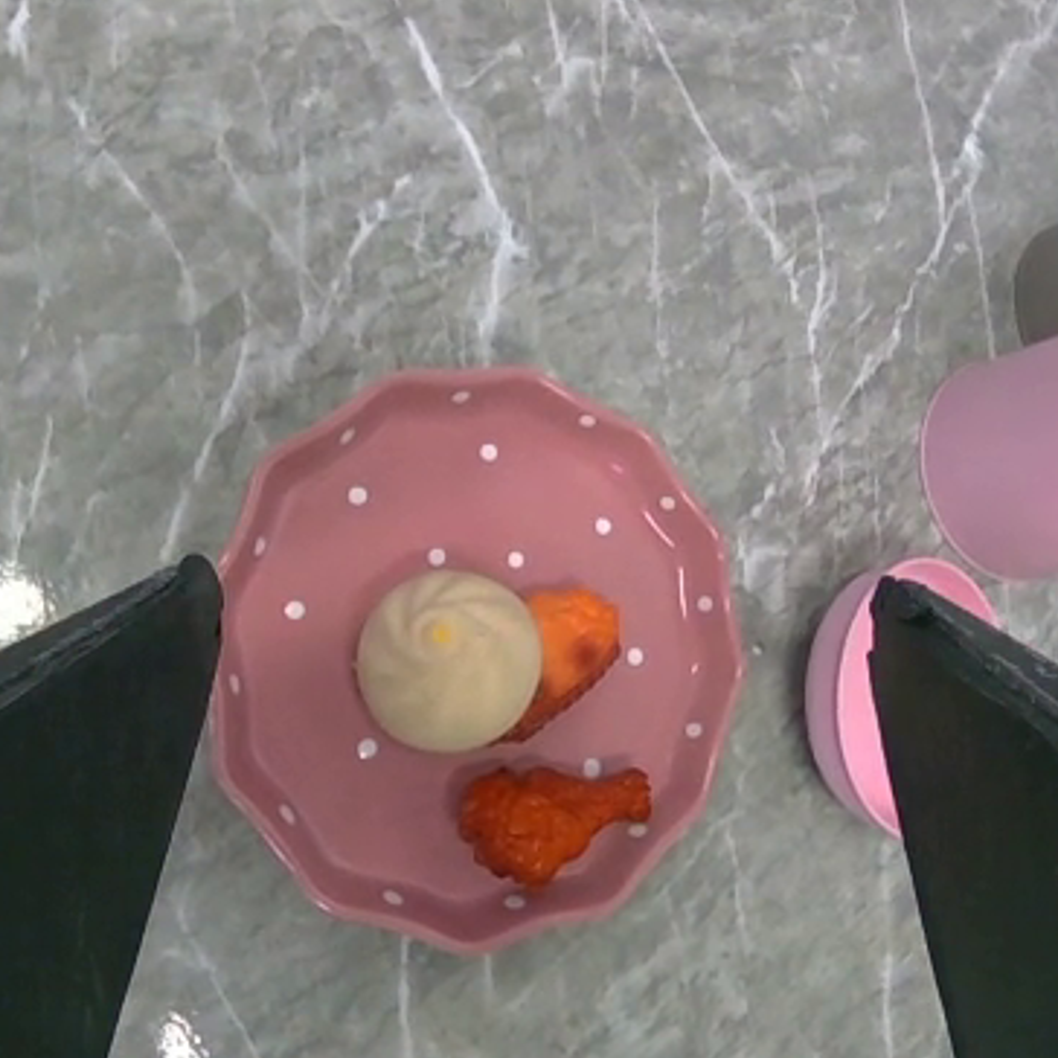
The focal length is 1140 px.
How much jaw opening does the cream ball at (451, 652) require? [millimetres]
Roughly 58 millimetres
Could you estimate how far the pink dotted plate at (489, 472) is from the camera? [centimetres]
Roughly 41.4 centimetres
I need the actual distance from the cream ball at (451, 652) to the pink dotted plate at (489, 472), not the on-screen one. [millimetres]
Roughly 86 millimetres
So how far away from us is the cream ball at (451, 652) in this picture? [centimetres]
Roughly 34.8 centimetres
